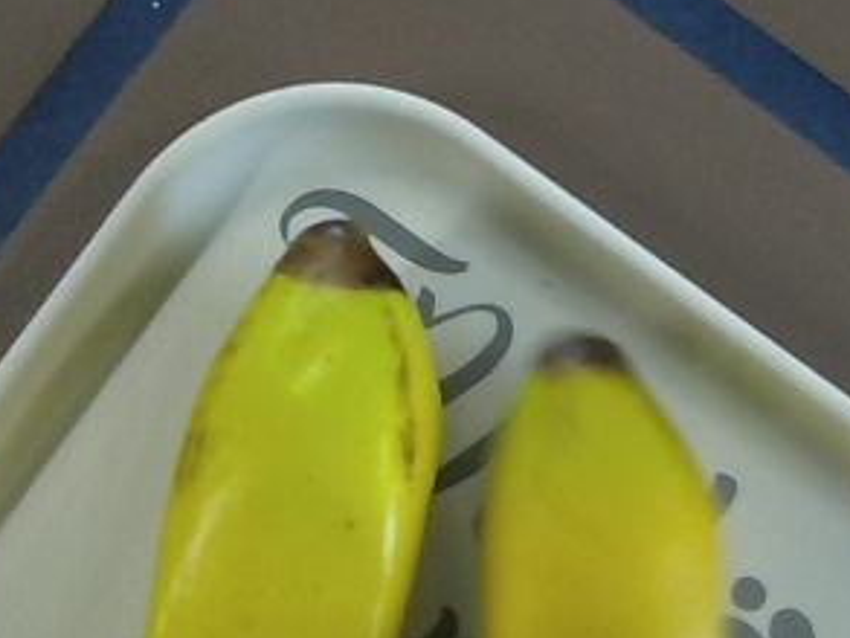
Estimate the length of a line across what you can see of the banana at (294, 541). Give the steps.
Physical size ≈ 3.1 cm
Edges: (167, 516), (414, 566)
Size in the image = √((414 − 167)² + (566 − 516)²) = 252 px
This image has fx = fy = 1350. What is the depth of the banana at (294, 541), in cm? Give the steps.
Depth = focal length × physical size / size in the image = 1350 × 3.1 / 252 = 16.6 cm
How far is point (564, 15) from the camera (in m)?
0.20
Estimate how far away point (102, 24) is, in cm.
20.1
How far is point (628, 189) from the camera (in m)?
0.20
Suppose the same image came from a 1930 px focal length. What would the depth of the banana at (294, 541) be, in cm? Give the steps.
Depth = focal length × physical size / size in the image = 1930 × 3.1 / 252 = 23.7 cm
